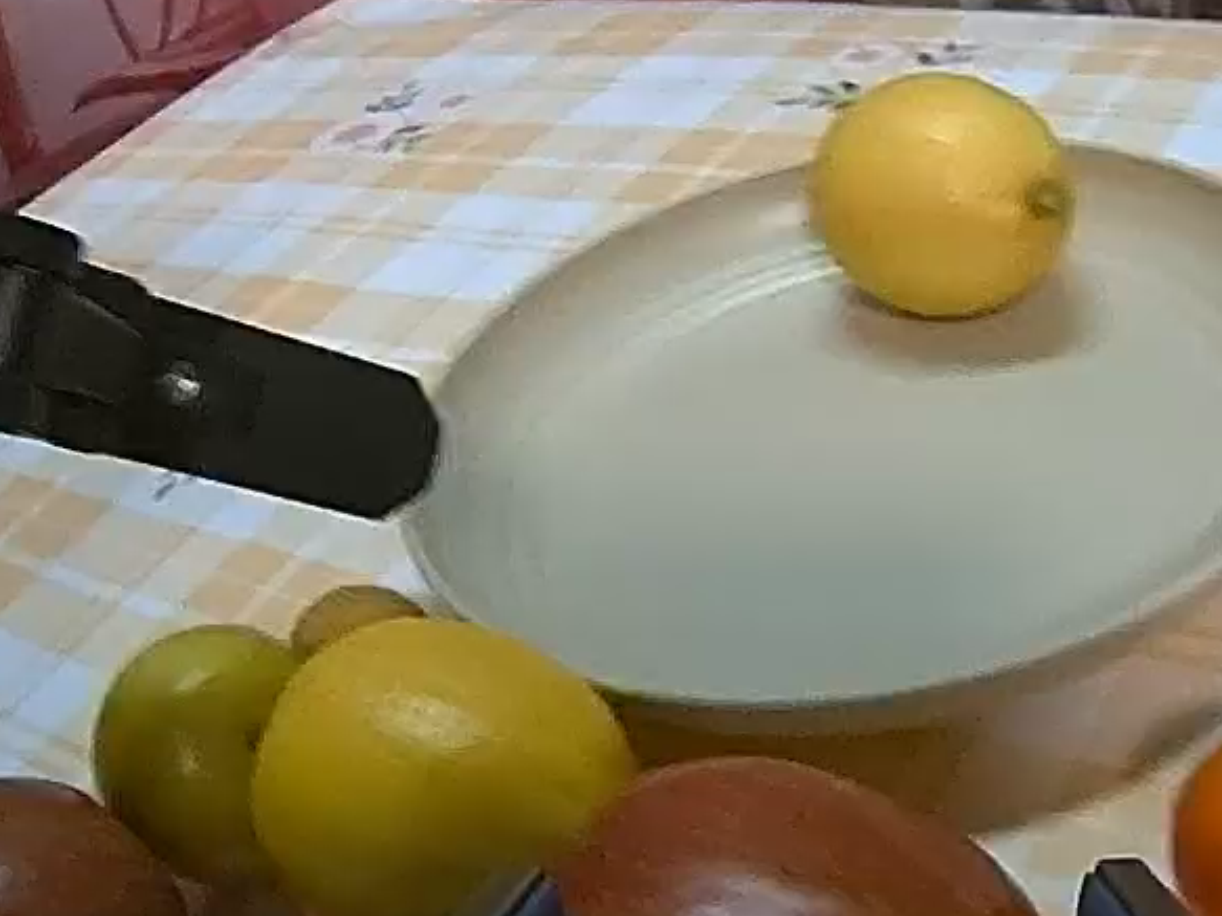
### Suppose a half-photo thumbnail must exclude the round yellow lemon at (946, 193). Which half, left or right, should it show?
left

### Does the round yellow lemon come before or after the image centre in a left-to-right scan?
after

